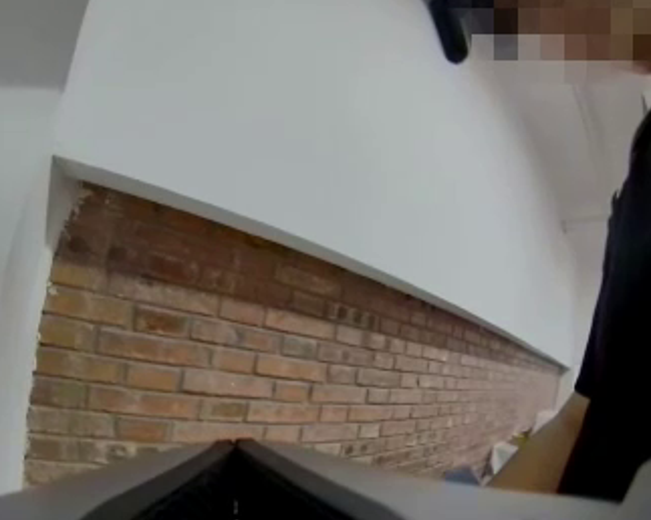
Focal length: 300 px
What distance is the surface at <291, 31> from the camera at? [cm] 66.2 cm
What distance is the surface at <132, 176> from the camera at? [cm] 39.4 cm
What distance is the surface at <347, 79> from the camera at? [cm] 77.2 cm
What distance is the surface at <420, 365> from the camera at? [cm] 114.7 cm
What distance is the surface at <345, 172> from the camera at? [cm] 71.6 cm
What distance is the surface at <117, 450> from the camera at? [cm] 43.1 cm
